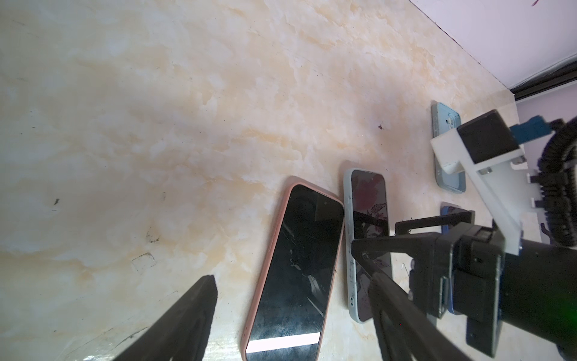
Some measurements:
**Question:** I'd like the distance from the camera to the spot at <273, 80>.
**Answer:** Roughly 22.6 cm from the viewpoint.

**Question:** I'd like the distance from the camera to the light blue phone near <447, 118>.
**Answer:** Roughly 38.2 cm from the viewpoint.

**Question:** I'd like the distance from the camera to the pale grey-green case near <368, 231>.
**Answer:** Roughly 23.0 cm from the viewpoint.

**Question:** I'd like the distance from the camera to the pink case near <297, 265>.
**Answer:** Roughly 19.0 cm from the viewpoint.

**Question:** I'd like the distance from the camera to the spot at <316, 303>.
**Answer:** Roughly 19.2 cm from the viewpoint.

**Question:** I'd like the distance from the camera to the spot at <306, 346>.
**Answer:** Roughly 18.1 cm from the viewpoint.

